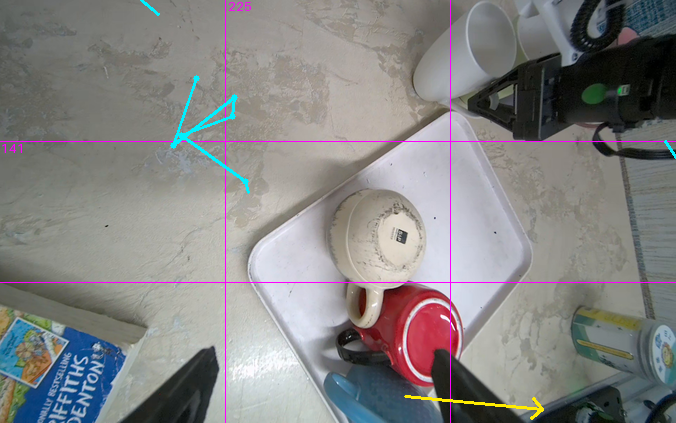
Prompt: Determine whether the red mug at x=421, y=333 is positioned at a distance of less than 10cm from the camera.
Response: No.

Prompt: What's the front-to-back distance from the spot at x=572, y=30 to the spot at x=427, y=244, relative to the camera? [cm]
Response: 12.8cm.

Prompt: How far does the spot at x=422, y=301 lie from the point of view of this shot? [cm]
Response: 22.4cm.

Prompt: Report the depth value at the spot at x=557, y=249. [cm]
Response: 42.3cm.

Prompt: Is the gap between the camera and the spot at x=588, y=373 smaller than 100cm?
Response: Yes.

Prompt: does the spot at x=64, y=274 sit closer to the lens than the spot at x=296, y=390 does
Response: Yes.

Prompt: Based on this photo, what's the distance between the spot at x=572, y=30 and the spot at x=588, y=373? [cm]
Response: 52.2cm.

